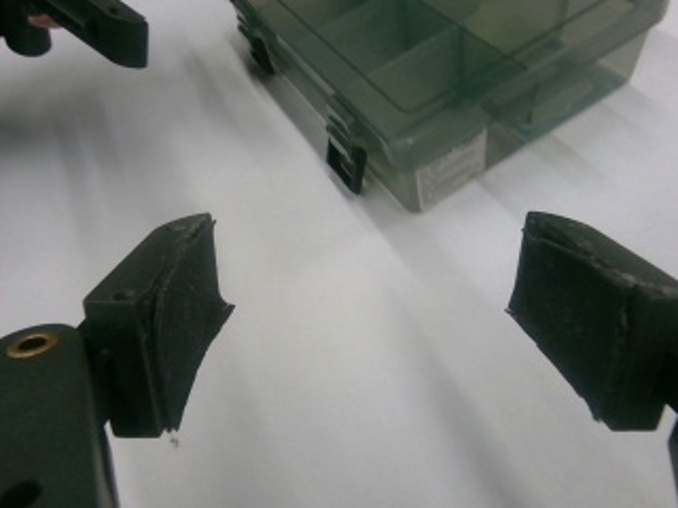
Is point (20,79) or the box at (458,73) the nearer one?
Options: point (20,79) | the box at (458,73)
the box at (458,73)
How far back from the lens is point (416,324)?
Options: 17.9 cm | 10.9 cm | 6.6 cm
17.9 cm
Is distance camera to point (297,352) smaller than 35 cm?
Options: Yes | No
Yes
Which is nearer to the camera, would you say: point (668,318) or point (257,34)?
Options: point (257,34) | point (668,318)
point (668,318)
